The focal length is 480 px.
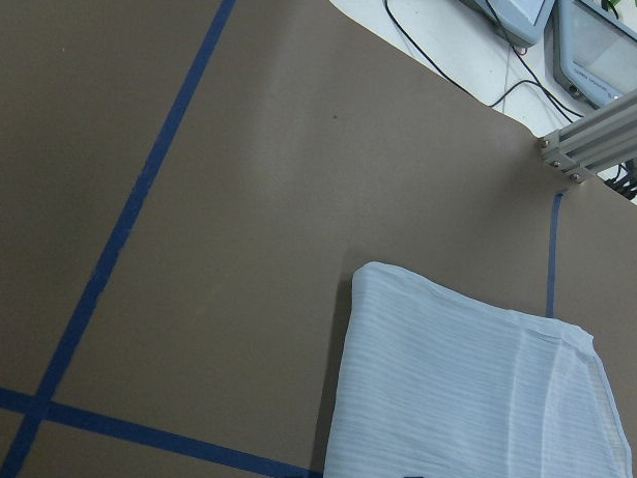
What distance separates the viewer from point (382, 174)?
1.423 ft

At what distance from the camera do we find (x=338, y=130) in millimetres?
425

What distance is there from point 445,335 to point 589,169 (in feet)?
0.92

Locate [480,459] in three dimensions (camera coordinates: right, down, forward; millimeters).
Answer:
(131, 179, 387)

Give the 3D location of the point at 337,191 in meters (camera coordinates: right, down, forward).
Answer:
(0.016, -0.040, 0.406)

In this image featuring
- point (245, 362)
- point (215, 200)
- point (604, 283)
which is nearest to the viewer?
point (245, 362)

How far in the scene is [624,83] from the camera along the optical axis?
85.0 cm

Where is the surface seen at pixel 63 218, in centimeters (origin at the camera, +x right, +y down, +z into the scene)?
(-15.9, -1.3, 30.2)

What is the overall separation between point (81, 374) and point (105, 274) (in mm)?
62

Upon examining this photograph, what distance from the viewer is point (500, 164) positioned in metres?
0.51

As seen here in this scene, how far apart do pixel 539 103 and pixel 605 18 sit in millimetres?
295

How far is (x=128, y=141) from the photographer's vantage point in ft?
1.10

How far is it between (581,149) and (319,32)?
0.30 meters

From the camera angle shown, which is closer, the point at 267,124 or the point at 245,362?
the point at 245,362

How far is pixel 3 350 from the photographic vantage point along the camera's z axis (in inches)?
10.56

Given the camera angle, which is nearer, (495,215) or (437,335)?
(437,335)

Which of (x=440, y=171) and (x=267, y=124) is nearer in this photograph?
(x=267, y=124)

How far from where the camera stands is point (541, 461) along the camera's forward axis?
41.8 centimetres

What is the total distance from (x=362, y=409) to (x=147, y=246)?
0.622 feet

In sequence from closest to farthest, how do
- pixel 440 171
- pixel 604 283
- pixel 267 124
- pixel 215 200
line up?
pixel 215 200
pixel 267 124
pixel 440 171
pixel 604 283

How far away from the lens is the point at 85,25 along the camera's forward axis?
13.59 inches

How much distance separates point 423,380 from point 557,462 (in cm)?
16.1

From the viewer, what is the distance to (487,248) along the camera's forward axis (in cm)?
46.7
